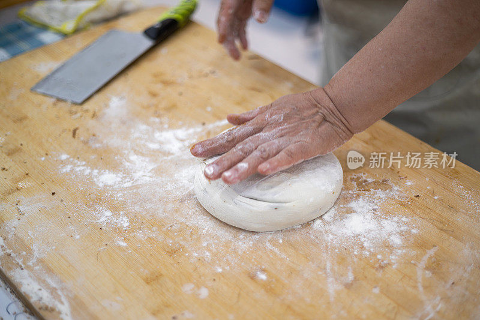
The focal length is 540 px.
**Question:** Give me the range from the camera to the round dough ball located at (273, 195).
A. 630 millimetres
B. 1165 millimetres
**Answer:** A. 630 millimetres

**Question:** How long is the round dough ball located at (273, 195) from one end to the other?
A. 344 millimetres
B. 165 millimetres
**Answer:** B. 165 millimetres

